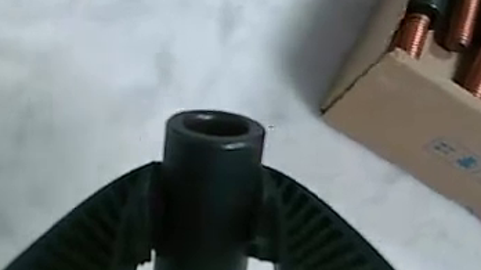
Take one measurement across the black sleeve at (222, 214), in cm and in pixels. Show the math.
Actual size ≈ 2.1 cm
Edge pixels: (157, 209), (259, 217)
Size in pixels = √((259 - 157)² + (217 - 209)²) = 102 px
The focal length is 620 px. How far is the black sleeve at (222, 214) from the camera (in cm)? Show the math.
Distance = focal length · actual size / size in pixels = 620 · 2.1 / 102 = 12.8 cm
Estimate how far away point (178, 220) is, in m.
0.125
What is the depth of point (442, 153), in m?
0.206
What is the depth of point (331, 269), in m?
0.101
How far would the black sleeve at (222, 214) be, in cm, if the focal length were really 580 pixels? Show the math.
Distance = focal length · actual size / size in pixels = 580 · 2.1 / 102 = 11.9 cm
